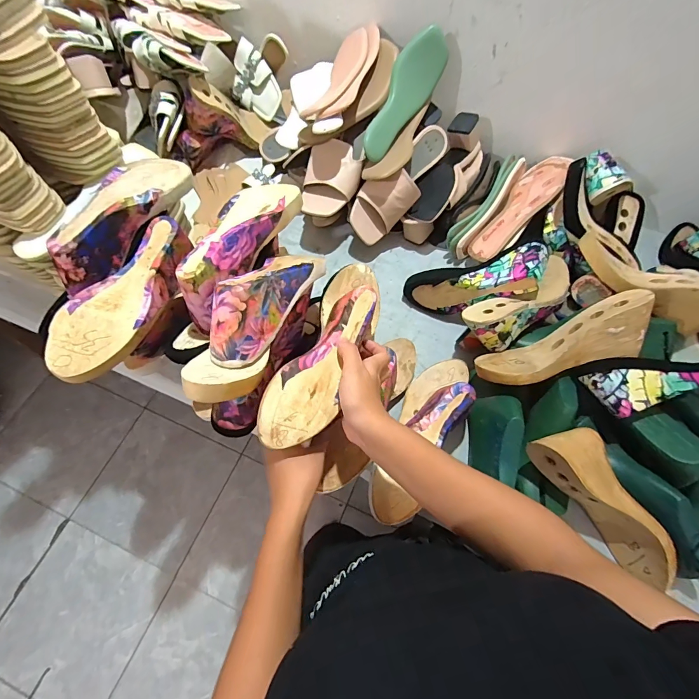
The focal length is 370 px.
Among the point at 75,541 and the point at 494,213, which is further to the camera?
the point at 75,541

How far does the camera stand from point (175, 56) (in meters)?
0.636

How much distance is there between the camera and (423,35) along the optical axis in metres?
0.604

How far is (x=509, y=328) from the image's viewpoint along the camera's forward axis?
55.2 centimetres

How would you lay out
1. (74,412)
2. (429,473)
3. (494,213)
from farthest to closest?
(74,412) > (494,213) > (429,473)

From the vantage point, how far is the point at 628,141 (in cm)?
70.7

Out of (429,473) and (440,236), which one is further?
(440,236)

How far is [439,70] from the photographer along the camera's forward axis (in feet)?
2.121

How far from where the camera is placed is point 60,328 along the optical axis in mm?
393

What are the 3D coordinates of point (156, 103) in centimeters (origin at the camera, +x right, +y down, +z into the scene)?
(-36.3, -46.3, 69.2)

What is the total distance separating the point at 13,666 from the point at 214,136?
1.564 metres

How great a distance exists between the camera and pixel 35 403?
1342mm

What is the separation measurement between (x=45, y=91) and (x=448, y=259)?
653mm

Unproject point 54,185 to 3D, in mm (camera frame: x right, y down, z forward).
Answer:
(-435, -242, 543)

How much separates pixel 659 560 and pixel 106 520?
1446 mm

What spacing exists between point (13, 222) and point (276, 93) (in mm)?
583

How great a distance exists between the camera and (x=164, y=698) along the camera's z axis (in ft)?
3.387

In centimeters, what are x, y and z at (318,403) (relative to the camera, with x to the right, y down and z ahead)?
(-3.3, 5.8, 39.1)

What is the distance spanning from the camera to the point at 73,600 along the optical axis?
1.132 m

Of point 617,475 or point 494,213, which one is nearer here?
point 617,475

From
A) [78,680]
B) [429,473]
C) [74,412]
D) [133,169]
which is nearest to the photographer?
[429,473]

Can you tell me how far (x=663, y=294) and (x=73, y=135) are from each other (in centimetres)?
86.4

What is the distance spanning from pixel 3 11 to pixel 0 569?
58.36 inches
